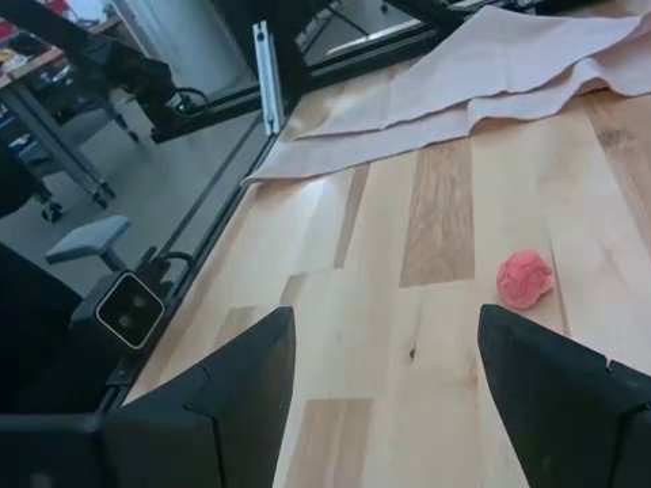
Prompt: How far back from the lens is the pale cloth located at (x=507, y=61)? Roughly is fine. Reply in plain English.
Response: Estimated at 43 cm.

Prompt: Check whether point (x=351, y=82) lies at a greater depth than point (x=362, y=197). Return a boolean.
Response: true

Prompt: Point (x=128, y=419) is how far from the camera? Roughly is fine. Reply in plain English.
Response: About 4 cm.

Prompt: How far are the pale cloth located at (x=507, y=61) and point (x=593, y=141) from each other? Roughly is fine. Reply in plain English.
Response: Estimated: 17 cm.

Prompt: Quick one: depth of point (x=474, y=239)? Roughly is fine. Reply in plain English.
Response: It's about 27 cm away.

